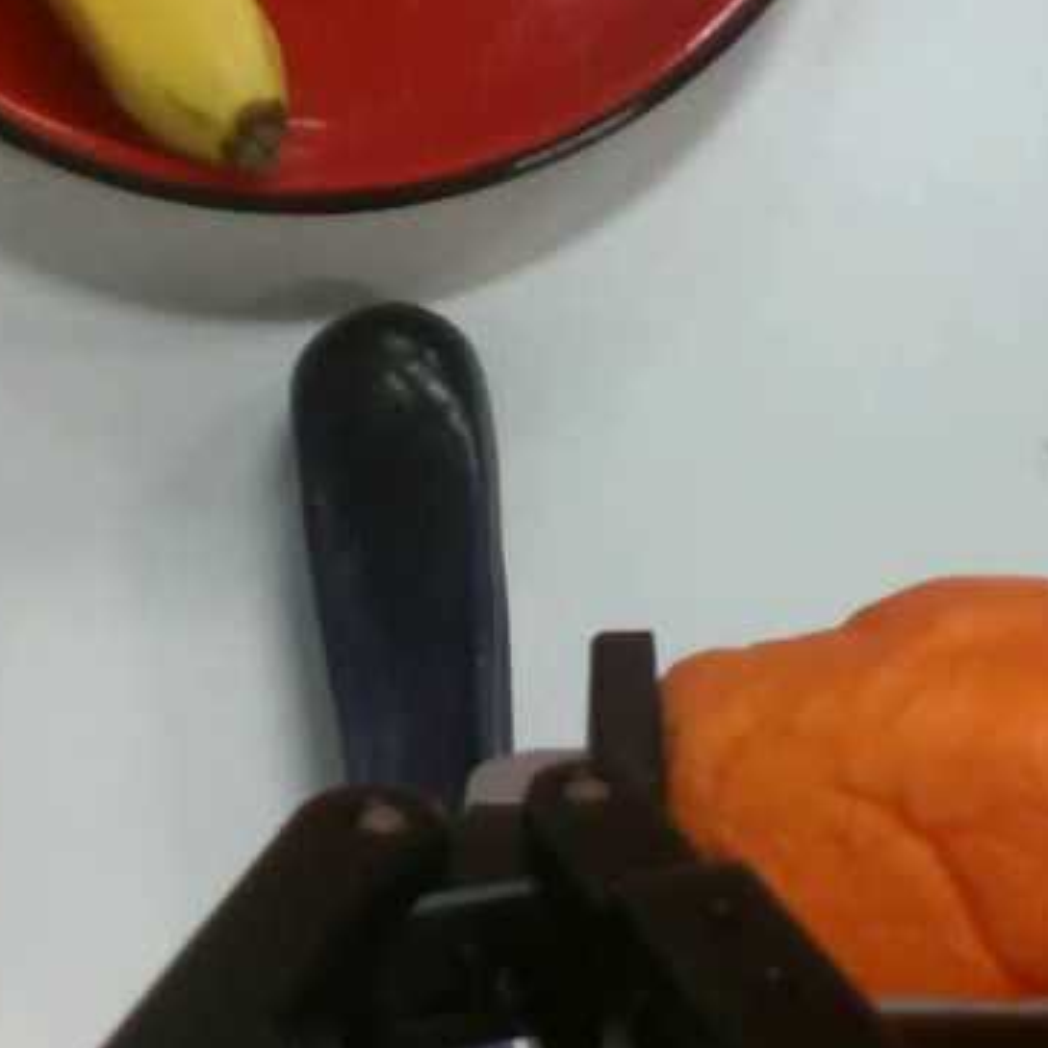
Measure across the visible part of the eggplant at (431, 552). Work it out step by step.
Physical size ≈ 3.9 cm
Opposite edges: (306, 567), (501, 545)
Size in the image = sqrt((501 - 306)^2 + (567 - 545)^2) = 196 px
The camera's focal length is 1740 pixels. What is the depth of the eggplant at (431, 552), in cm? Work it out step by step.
Depth = focal length * physical size / size in the image = 1740 * 3.9 / 196 = 34.6 cm
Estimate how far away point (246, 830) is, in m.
0.355
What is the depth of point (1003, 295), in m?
0.383
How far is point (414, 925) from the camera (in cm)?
12.8
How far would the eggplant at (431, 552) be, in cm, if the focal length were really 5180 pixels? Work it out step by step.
Depth = focal length * physical size / size in the image = 5180 * 3.9 / 196 = 103.1 cm
